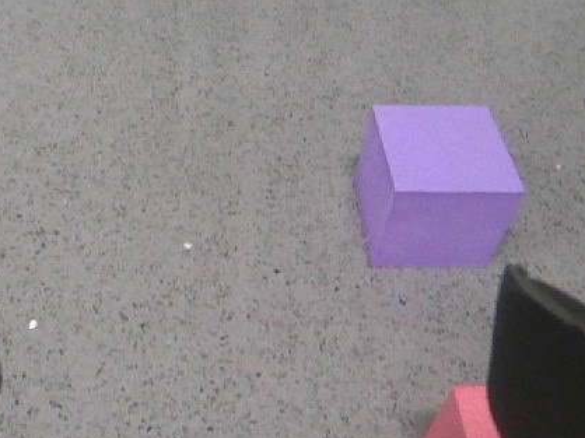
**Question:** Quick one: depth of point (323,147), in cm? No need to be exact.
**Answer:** 42 cm.

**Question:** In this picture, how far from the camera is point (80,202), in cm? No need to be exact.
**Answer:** 37 cm.

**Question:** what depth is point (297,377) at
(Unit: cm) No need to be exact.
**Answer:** 32 cm.

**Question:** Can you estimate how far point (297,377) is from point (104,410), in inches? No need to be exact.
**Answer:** 3 in.

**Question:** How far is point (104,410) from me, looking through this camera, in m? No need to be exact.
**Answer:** 0.30 m.

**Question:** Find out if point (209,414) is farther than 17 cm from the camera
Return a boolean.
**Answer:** True

